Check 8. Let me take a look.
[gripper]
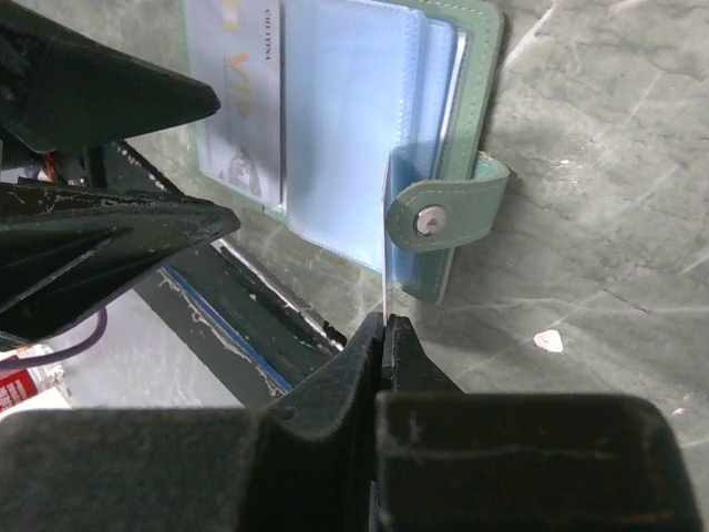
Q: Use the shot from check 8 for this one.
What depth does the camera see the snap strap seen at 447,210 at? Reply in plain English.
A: It's 13.4cm away.
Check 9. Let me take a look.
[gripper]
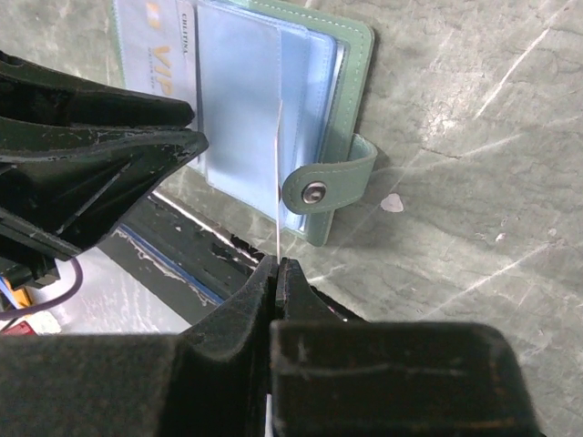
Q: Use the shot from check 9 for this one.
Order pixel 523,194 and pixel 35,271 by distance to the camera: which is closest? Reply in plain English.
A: The closer one is pixel 523,194.
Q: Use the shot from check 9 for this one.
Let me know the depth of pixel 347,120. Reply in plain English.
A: Its depth is about 15.9cm.
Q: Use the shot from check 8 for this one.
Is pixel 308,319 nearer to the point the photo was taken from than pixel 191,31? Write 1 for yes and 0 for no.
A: 0
